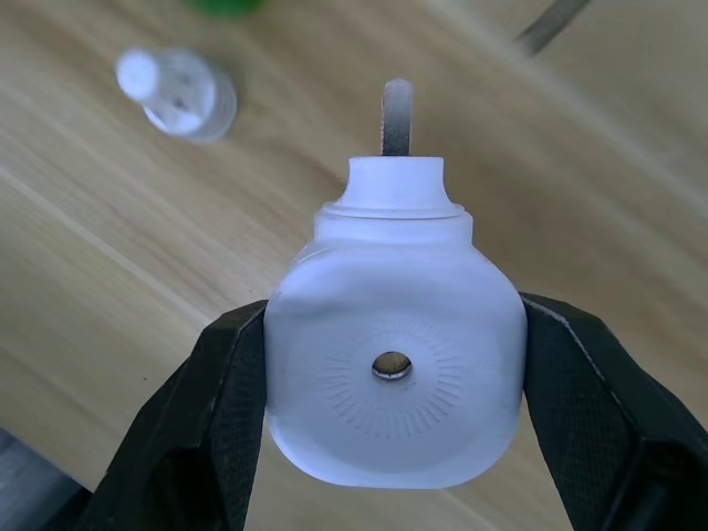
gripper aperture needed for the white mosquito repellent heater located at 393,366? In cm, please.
The white mosquito repellent heater located at 393,366: about 4.7 centimeters.
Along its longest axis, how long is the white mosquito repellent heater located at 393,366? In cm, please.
It comes to about 8.7 centimeters.
